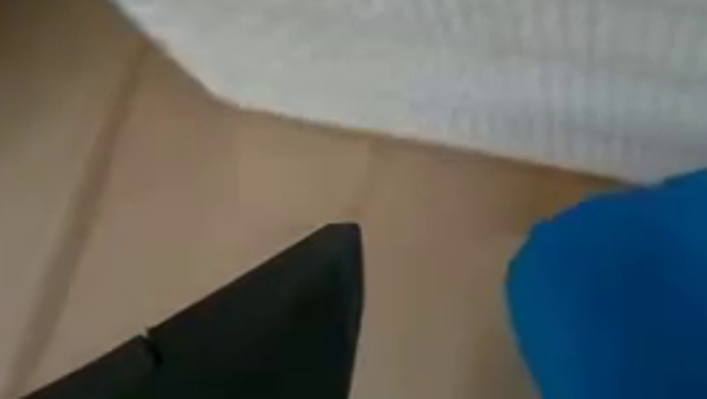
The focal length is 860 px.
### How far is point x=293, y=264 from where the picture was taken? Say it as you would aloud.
ten centimetres

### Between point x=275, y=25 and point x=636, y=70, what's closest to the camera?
point x=636, y=70

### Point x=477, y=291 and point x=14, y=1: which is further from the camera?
point x=14, y=1

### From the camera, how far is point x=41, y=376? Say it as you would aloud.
eighteen centimetres

